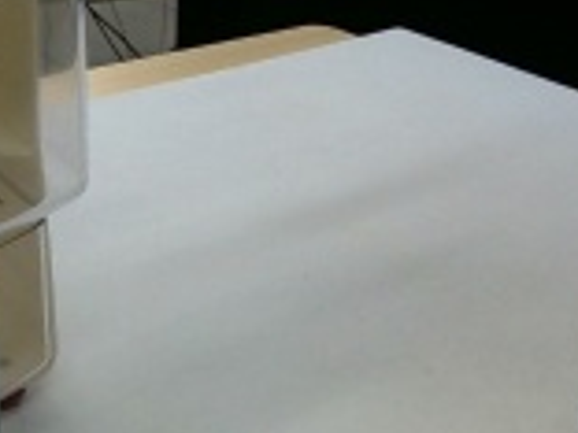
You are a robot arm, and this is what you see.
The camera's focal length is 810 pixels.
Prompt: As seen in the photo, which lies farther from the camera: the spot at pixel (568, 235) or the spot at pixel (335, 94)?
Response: The spot at pixel (335, 94)

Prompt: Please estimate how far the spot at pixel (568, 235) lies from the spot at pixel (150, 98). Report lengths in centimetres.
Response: Approximately 29 cm

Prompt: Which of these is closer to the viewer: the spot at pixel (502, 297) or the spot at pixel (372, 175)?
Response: The spot at pixel (502, 297)

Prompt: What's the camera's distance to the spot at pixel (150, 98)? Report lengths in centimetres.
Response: Approximately 57 cm

